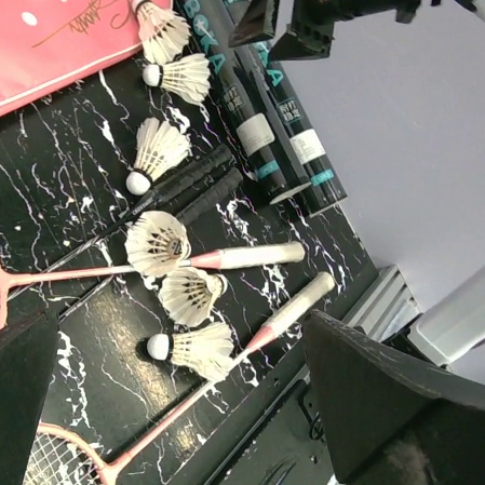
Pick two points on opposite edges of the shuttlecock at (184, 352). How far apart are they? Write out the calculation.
Actual span ≈ 8.5 cm
Endpoints: (148, 352), (231, 352)
Apparent span = 231 - 148 = 83 px
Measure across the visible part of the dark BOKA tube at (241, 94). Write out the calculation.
Actual span ≈ 5.6 cm
Endpoints: (224, 103), (260, 86)
Apparent span = √((260 - 224)² + (103 - 86)²) = 40 px
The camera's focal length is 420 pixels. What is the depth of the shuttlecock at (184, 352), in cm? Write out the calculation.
Depth = focal length · actual span / apparent span = 420 · 8.5 / 83 = 43.0 cm
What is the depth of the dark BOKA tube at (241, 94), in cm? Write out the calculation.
Depth = focal length · actual span / apparent span = 420 · 5.6 / 40 = 58.8 cm
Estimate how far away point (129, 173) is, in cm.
49.9
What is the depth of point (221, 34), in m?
0.594
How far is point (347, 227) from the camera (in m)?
0.752
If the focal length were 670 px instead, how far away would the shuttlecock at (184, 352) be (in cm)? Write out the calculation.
Depth = focal length · actual span / apparent span = 670 · 8.5 / 83 = 68.6 cm
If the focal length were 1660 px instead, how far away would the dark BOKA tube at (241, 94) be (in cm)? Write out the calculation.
Depth = focal length · actual span / apparent span = 1660 · 5.6 / 40 = 232.4 cm
